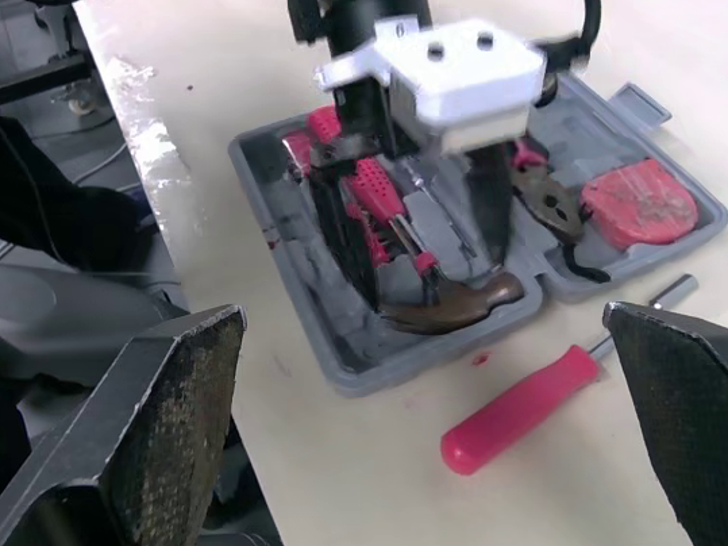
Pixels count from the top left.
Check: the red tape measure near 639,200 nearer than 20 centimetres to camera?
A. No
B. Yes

A. No

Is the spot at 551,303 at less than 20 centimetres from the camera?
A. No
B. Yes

A. No

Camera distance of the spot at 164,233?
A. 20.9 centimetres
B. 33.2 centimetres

B. 33.2 centimetres

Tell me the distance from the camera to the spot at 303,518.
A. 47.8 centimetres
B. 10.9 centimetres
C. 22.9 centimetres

C. 22.9 centimetres

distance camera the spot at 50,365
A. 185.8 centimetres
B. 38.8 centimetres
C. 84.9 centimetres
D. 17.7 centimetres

B. 38.8 centimetres

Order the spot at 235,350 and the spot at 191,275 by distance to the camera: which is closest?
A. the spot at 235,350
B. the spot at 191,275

A. the spot at 235,350

